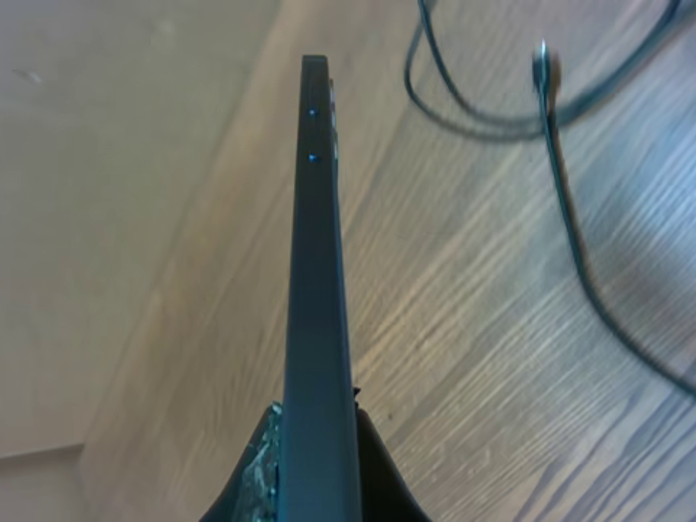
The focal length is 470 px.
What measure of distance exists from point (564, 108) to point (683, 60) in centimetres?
6.8

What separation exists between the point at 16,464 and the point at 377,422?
32.00 inches

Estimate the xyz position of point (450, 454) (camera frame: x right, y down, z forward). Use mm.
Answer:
(79, 150, 367)

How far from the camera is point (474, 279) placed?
363 millimetres

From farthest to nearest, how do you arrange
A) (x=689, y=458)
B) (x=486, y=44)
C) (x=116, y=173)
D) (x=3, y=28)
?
(x=116, y=173) > (x=3, y=28) > (x=486, y=44) > (x=689, y=458)

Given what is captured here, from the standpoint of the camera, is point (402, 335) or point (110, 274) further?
point (110, 274)

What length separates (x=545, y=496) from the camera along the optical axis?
0.32 m

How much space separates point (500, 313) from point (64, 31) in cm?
50.4

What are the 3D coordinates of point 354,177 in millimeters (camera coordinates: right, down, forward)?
(6, -81, 457)

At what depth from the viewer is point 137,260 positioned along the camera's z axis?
699mm

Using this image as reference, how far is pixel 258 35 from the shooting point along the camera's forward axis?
0.58 meters

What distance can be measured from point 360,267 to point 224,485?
34.4 cm

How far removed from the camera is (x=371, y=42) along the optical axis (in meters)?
0.45

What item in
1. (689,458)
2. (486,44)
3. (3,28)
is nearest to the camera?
(689,458)

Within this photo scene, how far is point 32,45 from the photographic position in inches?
18.24

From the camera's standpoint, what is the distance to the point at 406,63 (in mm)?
422

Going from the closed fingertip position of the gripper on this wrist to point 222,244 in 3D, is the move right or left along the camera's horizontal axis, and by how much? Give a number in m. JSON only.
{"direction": "left", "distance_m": 0.163}

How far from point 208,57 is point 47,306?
42.7 centimetres

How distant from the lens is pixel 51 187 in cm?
56.5

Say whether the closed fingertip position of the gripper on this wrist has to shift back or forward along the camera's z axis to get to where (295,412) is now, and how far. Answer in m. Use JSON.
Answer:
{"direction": "back", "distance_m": 0.030}

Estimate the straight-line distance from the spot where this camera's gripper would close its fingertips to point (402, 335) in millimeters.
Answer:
316

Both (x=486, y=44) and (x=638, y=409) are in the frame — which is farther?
(x=486, y=44)

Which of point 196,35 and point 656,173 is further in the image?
point 196,35

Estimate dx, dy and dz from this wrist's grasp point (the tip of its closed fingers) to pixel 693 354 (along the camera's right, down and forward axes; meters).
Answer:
(0.197, 0.018, 0.173)

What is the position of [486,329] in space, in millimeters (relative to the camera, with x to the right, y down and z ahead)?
(103, 51, 354)

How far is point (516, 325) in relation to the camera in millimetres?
338

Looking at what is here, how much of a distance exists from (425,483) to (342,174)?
287 millimetres
